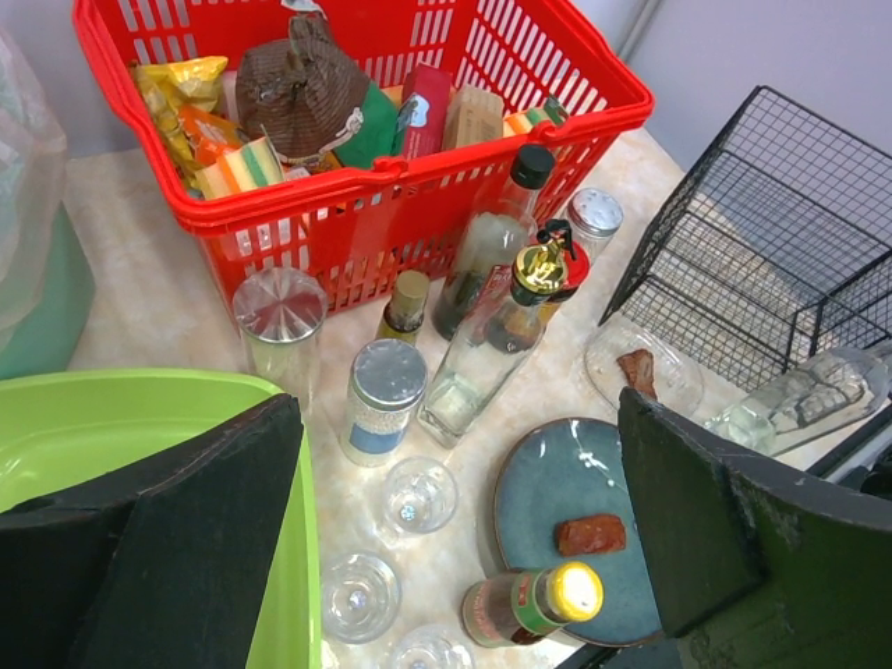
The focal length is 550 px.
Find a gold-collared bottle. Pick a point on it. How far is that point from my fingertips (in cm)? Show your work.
Where the fingertips would meet: pixel (456, 405), depth ≈ 14.9 cm
Gold-collared bottle: pixel (404, 312), depth ≈ 46.4 cm
Ahead = object depth − fingertip depth = 46.4 − 14.9 = 31.5 cm
Right of the fingertips ≈ -4.2 cm
Down from the fingertips ≈ -3.8 cm
Straight-line distance = √(ahead² + right² + down²) = √(31.5² + (-4.2)² + (-3.8)²) = 32.0 cm
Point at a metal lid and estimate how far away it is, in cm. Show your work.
Location: (280, 305)
Opposite edges: (233, 305), (326, 305)
Span in pixels = 326 − 233 = 93 px
True span ≈ 6.8 cm
Distance from the camera = focal length × true span ÷ span in pixels = 550 × 6.8 ÷ 93 = 40.2 cm
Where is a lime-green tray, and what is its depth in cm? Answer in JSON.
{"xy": [75, 425], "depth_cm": 45.5}
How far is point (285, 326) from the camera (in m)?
0.404
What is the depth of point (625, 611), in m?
0.492
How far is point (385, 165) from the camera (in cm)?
38.4
